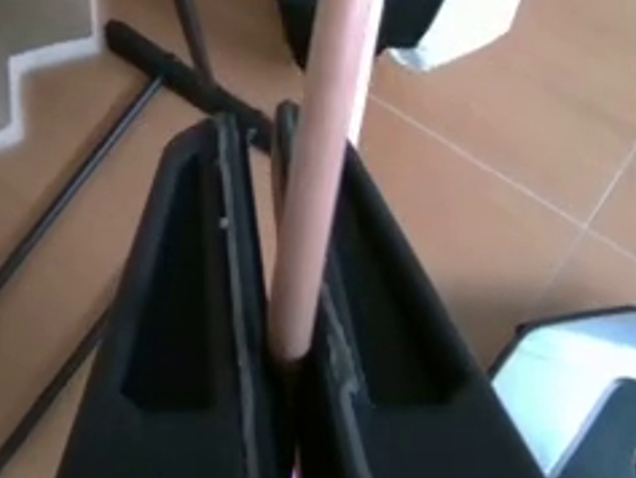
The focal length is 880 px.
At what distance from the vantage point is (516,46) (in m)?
1.306

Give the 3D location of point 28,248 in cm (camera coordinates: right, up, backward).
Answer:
(-41.8, -1.4, -122.6)

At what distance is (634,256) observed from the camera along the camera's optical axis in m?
1.223

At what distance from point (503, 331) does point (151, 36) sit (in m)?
0.663

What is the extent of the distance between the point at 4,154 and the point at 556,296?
0.806m

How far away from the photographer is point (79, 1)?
1.260m

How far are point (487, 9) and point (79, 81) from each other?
24.43 inches

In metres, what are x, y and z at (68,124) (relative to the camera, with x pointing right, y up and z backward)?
(-0.376, 0.172, -1.279)

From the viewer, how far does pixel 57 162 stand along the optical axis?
126.3 centimetres

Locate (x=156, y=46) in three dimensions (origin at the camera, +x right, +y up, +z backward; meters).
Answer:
(-0.242, 0.289, -1.285)

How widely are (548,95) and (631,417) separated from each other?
0.518 metres

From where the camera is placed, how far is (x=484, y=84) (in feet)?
4.240

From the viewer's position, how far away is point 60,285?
47.99 inches

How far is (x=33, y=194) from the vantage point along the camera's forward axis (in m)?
1.251

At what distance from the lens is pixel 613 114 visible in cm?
127.6

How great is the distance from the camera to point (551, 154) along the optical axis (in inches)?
49.73

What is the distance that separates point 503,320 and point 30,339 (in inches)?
25.24
